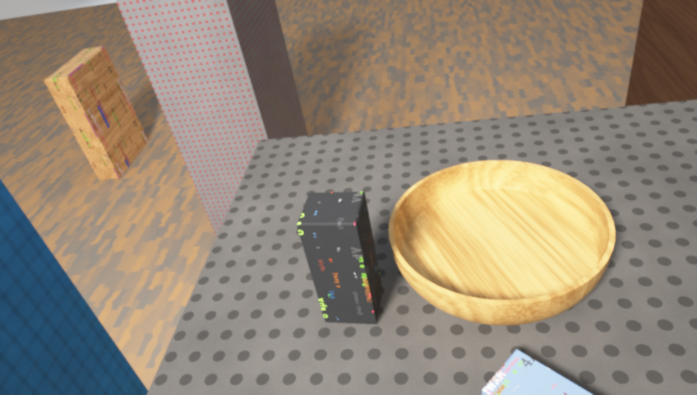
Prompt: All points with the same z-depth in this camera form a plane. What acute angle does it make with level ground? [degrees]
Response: 53 deg

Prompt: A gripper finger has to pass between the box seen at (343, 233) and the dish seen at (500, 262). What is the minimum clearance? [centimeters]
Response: 1 centimetre

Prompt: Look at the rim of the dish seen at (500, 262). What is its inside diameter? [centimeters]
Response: 12 centimetres

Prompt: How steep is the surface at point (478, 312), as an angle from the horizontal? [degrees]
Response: 83 deg

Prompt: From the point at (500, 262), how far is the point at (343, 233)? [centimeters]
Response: 11 centimetres

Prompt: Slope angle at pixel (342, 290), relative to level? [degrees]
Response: 90 deg

